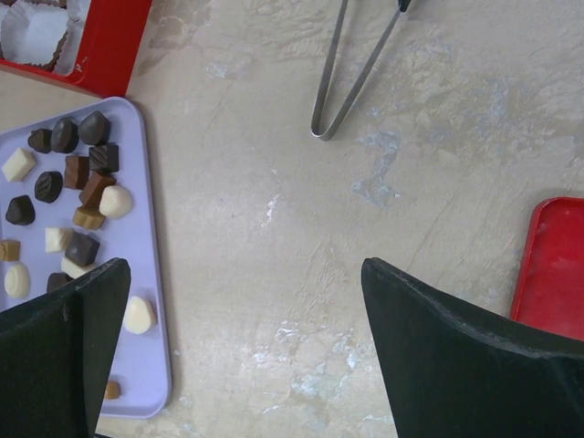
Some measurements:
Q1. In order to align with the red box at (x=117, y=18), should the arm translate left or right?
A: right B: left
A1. B

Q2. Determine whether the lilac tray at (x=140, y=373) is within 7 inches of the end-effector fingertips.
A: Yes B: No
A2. B

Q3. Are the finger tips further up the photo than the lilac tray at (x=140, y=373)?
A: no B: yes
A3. B

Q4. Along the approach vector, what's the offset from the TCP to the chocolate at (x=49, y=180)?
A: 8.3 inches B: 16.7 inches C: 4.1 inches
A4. A

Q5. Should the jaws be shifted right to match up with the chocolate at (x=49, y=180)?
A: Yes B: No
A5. B

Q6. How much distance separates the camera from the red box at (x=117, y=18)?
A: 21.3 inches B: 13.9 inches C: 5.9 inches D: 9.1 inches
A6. B

